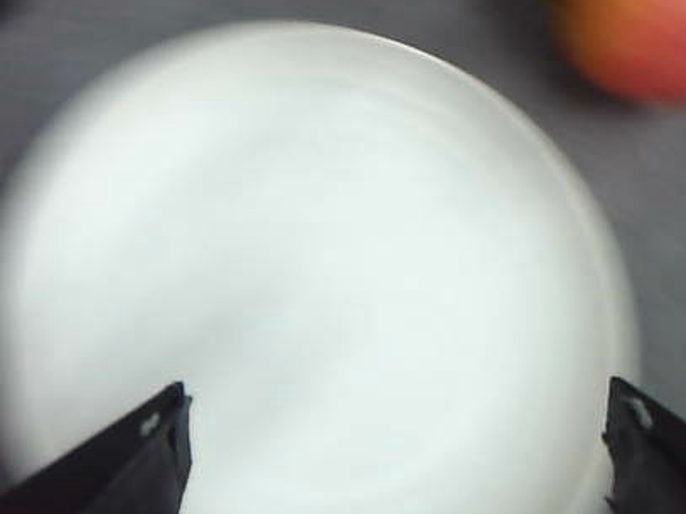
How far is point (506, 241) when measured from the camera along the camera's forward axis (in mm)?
295

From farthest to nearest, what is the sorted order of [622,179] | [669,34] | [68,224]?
[622,179] → [68,224] → [669,34]

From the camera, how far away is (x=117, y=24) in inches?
11.45

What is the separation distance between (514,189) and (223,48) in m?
0.126

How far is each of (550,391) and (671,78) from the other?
0.402ft

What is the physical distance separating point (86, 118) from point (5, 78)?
0.104ft

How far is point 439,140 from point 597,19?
7.4cm

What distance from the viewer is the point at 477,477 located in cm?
27.7

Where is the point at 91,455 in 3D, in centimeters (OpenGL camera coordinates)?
(-3.2, -2.5, -10.2)

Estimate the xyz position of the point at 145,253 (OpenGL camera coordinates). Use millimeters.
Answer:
(-69, 1, -276)

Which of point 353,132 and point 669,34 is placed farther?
point 353,132

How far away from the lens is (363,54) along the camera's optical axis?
297 mm

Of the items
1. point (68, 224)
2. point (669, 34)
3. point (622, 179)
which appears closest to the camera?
point (669, 34)

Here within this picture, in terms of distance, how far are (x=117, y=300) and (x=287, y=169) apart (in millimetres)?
76

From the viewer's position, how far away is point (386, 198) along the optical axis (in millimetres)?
291

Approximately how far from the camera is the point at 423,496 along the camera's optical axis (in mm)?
274

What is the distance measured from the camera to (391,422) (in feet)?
0.909

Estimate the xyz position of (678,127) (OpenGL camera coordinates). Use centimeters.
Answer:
(14.2, 5.5, -31.5)

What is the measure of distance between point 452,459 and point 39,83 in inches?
7.92

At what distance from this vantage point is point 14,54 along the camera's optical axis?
0.285 m

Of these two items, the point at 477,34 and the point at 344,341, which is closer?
the point at 344,341

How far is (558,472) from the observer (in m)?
0.280

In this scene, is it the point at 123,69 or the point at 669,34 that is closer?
the point at 669,34
